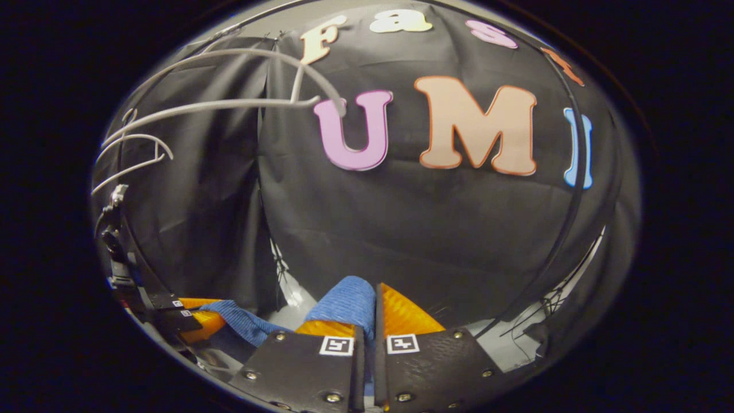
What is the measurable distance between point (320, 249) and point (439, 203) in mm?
487

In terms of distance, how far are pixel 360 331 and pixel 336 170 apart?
0.56m

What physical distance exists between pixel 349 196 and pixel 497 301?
72.7cm

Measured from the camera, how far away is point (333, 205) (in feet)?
2.04

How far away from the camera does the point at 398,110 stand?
437 millimetres

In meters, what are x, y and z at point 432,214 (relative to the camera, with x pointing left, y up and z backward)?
(-0.186, -0.013, -0.504)

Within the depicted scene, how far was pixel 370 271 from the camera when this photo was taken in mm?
643

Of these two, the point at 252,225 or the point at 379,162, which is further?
the point at 252,225

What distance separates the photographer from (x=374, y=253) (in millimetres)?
614

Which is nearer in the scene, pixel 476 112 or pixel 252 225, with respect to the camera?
pixel 476 112

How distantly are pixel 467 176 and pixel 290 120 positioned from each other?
2.196 feet

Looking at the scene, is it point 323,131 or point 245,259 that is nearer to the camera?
point 323,131

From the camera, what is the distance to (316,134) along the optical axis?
0.57 m

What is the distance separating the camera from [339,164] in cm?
57.9

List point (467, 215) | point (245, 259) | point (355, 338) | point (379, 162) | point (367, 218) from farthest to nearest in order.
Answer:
point (245, 259), point (367, 218), point (379, 162), point (467, 215), point (355, 338)

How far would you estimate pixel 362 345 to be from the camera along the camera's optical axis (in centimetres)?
6.4

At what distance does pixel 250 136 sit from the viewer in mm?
611

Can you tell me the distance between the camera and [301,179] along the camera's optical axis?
64.4 centimetres

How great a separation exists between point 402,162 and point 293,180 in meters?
0.42

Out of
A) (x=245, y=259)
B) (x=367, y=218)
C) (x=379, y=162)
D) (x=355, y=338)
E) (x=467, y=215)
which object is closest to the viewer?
(x=355, y=338)

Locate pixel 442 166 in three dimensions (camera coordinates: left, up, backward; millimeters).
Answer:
(-200, 137, -447)

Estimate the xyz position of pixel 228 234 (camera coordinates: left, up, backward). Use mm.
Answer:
(590, -114, -597)

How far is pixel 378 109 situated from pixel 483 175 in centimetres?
36.5
